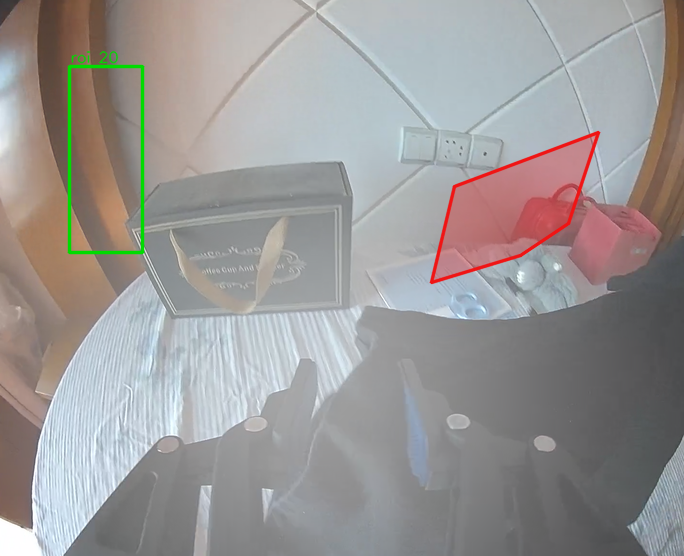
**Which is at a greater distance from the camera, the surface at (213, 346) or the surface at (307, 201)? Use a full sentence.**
Of the pair the surface at (213, 346) and the surface at (307, 201), the one farther out is the surface at (213, 346).

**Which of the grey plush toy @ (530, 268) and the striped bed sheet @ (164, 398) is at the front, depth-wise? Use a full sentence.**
When the grey plush toy @ (530, 268) and the striped bed sheet @ (164, 398) are compared by distance to the camera, the closer is the striped bed sheet.

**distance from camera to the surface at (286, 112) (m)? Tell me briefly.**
The surface at (286, 112) sits 0.544 metres from the camera.

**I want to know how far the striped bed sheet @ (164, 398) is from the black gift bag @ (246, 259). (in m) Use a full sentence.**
The actual distance between the striped bed sheet @ (164, 398) and the black gift bag @ (246, 259) is close to 0.217 metres.

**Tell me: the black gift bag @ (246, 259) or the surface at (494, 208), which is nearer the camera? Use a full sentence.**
The nearer to the camera, of the black gift bag @ (246, 259) and the surface at (494, 208), is the black gift bag @ (246, 259).

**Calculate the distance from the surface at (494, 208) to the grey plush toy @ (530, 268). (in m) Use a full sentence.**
The distance separating the surface at (494, 208) and the grey plush toy @ (530, 268) is roughly 0.366 metres.

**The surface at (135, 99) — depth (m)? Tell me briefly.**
The surface at (135, 99) is at a depth of 0.450 metres.

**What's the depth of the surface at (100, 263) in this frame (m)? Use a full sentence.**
The surface at (100, 263) lies at roughly 0.552 metres from the camera.

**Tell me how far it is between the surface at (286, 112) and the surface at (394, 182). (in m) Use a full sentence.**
Between the surface at (286, 112) and the surface at (394, 182), the distance is 0.297 metres.

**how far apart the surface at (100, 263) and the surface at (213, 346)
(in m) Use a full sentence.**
As the crow flies, the surface at (100, 263) to the surface at (213, 346) is 0.468 metres.

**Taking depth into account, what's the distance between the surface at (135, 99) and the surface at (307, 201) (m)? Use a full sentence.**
Measured point to point, the surface at (135, 99) and the surface at (307, 201) are 0.547 metres apart.

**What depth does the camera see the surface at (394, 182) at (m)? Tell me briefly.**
The depth of the surface at (394, 182) is 0.674 metres.

